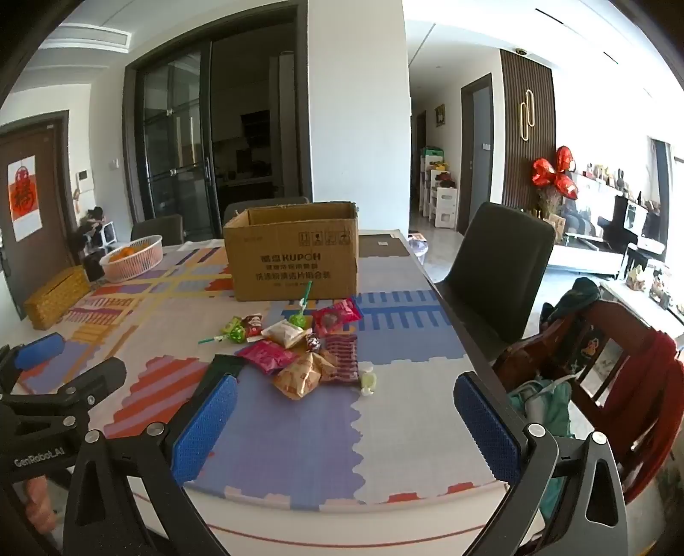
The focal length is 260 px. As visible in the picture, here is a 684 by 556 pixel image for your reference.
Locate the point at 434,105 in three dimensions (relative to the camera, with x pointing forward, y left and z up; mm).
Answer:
(3530, -1549, 3280)

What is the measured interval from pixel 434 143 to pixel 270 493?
492.3 centimetres

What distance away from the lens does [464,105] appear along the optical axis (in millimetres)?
2615

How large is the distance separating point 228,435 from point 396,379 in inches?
8.22

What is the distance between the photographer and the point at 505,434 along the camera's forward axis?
0.203 ft

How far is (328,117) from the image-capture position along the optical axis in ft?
4.25

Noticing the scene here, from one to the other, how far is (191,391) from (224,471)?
13.2cm

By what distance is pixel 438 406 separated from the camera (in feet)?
0.89

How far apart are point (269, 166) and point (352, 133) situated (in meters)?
2.47

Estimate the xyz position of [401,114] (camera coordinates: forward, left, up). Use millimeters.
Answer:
(1276, -331, 1070)

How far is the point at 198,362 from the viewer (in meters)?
0.34

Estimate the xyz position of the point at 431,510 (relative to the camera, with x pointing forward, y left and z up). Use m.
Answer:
(0.160, -0.073, -0.184)

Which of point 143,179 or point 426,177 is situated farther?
point 426,177

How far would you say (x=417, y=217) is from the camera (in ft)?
13.51

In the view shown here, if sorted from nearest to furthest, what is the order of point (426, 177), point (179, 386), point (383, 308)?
point (179, 386) → point (383, 308) → point (426, 177)

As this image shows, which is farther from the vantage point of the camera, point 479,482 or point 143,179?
point 143,179

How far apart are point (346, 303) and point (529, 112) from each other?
274.2 centimetres

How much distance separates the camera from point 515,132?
1.77 meters

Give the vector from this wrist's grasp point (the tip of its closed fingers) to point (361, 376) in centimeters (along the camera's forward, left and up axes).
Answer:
(18.7, -1.8, -6.5)

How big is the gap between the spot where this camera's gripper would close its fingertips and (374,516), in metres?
0.15

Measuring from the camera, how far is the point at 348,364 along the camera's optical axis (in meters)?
0.33

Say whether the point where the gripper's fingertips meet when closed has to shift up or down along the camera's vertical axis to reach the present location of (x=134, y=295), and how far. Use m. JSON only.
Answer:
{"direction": "up", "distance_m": 0.034}

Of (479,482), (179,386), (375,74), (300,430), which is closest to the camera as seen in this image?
(479,482)

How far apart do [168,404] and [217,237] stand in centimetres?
179.5

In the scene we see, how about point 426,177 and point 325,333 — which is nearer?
point 325,333

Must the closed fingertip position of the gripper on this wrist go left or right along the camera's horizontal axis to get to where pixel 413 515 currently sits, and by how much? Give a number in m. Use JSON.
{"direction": "right", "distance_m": 0.056}

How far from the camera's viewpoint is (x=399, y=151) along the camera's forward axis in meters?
1.39
